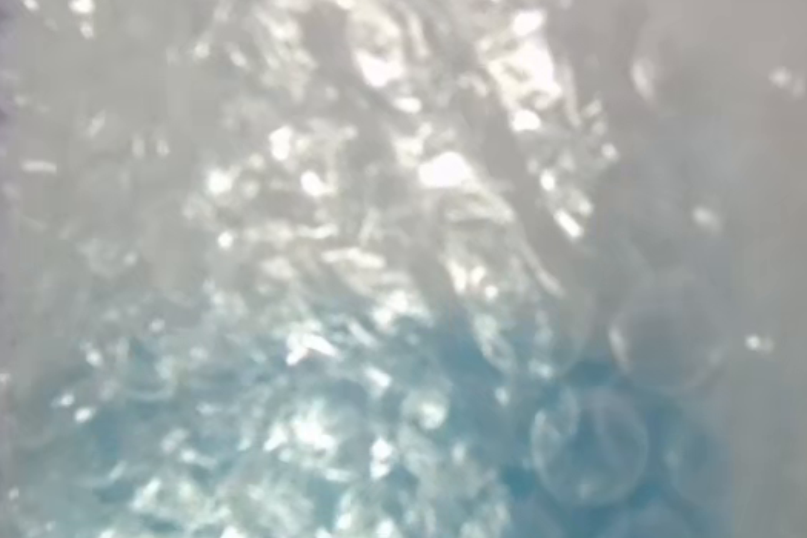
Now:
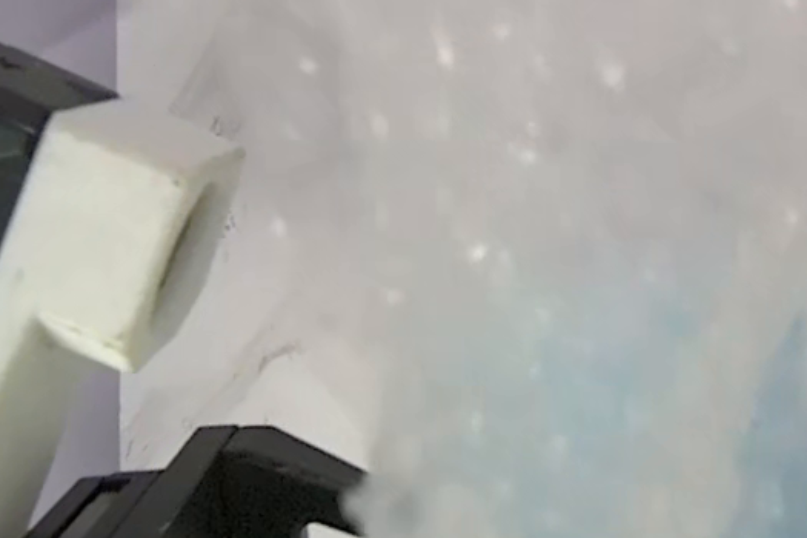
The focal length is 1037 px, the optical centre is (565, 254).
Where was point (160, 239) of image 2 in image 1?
moved
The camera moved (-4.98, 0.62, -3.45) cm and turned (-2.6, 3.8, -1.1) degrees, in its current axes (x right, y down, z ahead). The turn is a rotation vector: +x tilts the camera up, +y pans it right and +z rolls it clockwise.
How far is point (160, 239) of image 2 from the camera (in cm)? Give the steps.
Match in image 1: it moved, so can't triangulate
Depth by eye ≈ 14.6 cm
